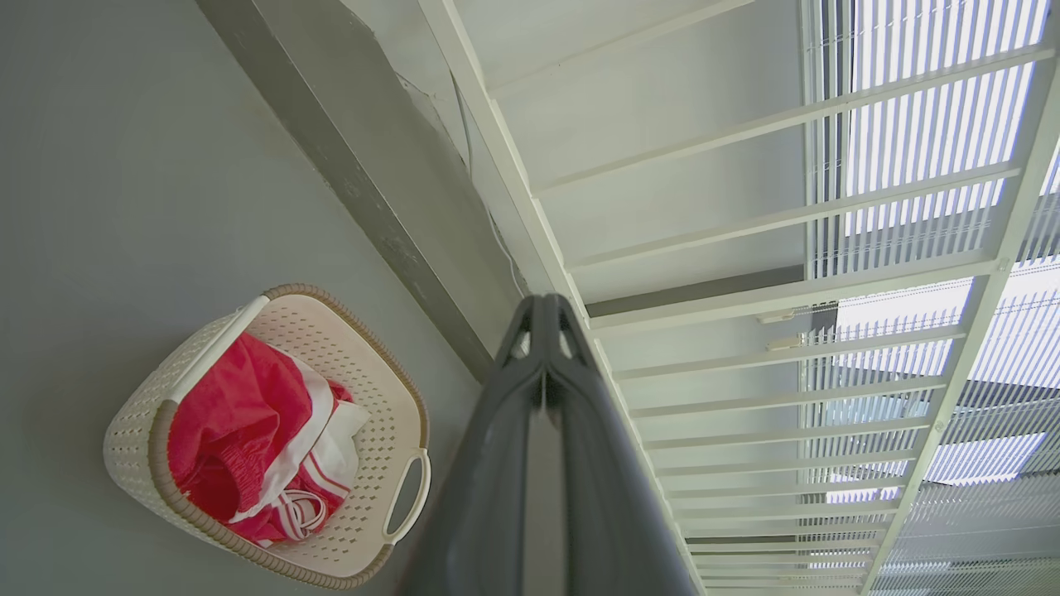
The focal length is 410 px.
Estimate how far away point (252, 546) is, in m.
0.30
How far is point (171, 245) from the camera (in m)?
0.43
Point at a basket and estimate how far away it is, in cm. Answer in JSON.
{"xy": [292, 317], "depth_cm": 43.6}
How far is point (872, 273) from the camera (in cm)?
79.9
